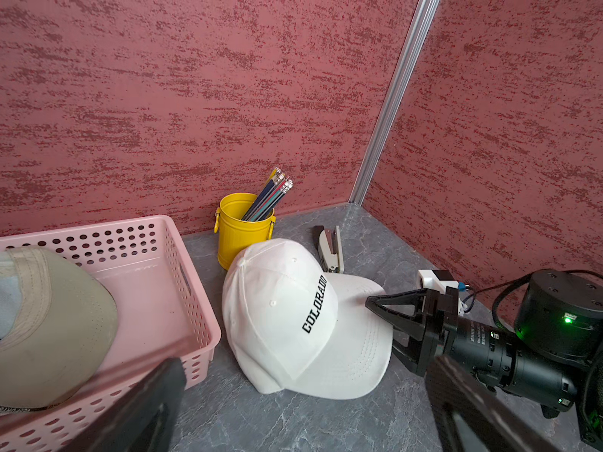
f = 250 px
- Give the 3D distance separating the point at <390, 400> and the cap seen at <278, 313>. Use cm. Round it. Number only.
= 23
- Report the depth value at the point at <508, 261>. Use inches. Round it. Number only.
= 23
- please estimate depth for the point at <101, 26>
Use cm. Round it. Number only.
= 32
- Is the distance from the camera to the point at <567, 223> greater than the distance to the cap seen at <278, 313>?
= Yep
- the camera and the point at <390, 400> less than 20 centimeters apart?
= Nope
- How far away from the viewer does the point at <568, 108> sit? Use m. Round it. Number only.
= 0.46
